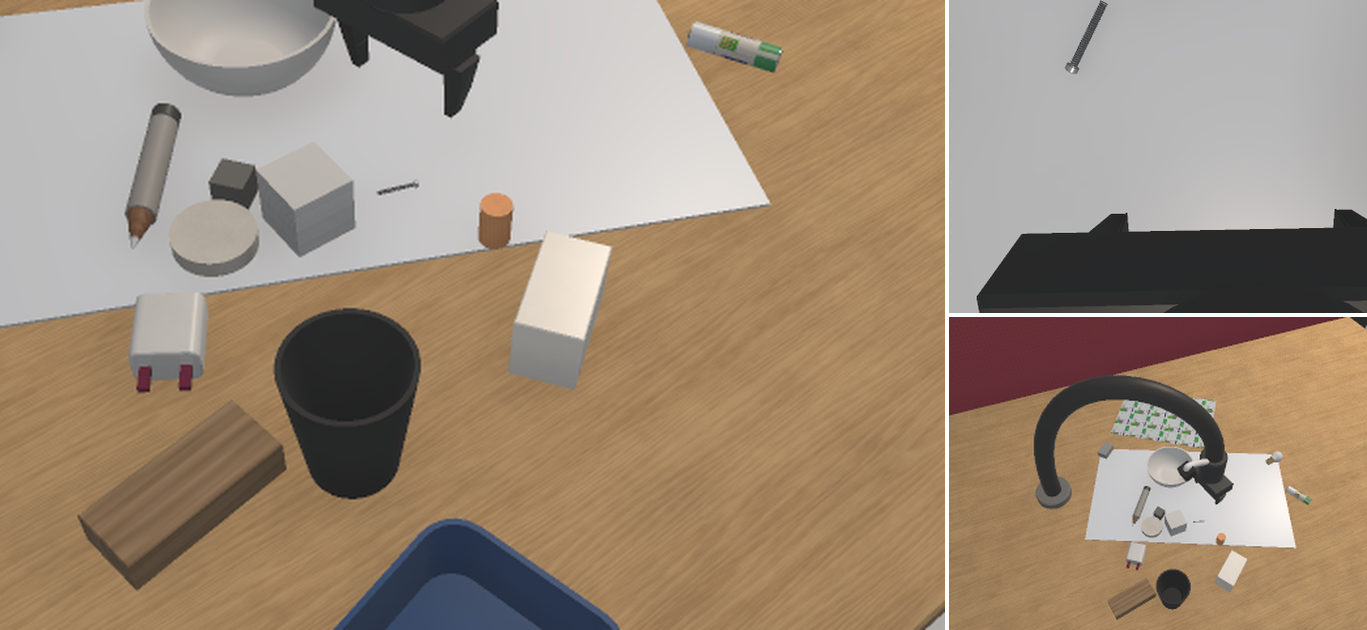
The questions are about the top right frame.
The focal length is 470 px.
Before approaching the bolt, how far must I move horizontally and vertically to be lined up? Left by 0.050 m and up by 0.064 m.
Quick check: fingertips to the bolt, along the approach axis, how far? 0.013 m.
